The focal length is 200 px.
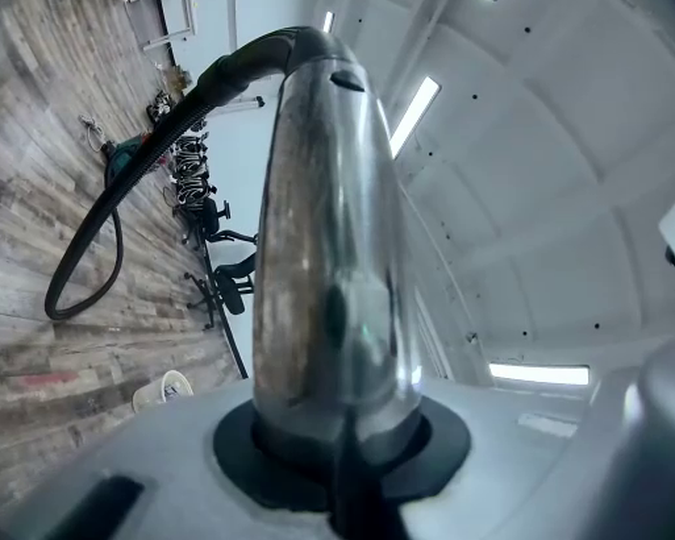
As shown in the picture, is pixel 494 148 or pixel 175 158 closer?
pixel 494 148

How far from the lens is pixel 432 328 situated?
261.2 centimetres

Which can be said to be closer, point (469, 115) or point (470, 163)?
point (469, 115)

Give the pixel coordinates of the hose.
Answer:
(101, 217)

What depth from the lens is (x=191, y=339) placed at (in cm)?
147.2

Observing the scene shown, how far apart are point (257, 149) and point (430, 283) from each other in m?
3.90

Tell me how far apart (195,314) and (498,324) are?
3.93m

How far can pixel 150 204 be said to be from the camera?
4.509ft

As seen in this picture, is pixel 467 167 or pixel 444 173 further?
pixel 444 173

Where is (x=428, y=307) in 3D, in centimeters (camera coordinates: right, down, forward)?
(145.1, 59.8, 303.6)

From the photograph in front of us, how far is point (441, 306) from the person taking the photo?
309.0 cm

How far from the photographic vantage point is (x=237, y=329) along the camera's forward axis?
2515 millimetres

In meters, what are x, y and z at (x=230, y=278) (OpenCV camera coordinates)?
(-1.184, 0.096, 2.061)

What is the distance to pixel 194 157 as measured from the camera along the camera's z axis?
7.760 feet

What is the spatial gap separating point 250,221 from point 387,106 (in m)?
2.80

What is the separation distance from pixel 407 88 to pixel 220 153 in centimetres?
325.4

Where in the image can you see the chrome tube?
(330, 265)

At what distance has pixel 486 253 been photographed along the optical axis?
2437 mm

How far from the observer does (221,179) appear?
114.56 inches
